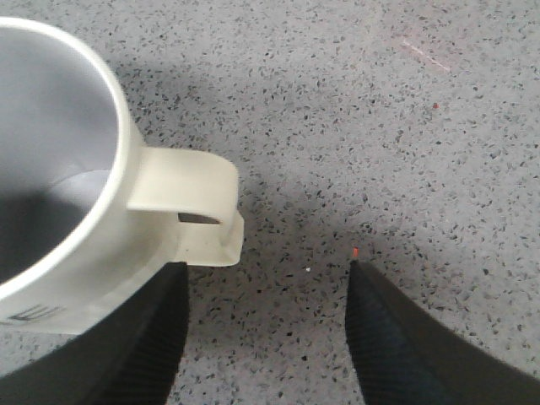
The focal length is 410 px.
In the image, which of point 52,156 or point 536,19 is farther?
point 536,19

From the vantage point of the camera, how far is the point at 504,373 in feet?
0.21

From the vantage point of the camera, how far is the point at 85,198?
0.20m

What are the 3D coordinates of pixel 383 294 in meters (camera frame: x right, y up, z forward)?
(0.026, -0.023, 0.093)

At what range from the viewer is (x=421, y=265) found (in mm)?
191

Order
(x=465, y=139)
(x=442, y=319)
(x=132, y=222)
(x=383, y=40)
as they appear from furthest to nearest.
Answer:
(x=383, y=40) > (x=465, y=139) > (x=442, y=319) > (x=132, y=222)

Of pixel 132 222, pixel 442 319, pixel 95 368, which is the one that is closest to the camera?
pixel 95 368

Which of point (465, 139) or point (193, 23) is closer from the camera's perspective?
point (465, 139)

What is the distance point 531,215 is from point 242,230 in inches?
5.46

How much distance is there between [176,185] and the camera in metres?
0.11

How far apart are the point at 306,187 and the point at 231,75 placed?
7.7cm

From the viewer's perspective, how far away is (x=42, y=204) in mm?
199

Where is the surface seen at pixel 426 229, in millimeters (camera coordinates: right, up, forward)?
(75, -18, 197)

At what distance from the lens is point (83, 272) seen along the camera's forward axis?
0.11 m

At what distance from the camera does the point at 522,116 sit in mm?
221

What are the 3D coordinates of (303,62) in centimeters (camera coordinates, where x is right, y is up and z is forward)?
(2.0, 7.2, 23.2)

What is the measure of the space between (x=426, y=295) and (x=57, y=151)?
175 mm

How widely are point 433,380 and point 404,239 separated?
5.44 inches

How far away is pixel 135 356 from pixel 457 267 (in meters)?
0.16

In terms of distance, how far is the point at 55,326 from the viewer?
135 mm

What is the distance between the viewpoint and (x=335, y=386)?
0.565ft

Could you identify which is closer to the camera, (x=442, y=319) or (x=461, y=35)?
(x=442, y=319)

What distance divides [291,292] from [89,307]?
87 mm
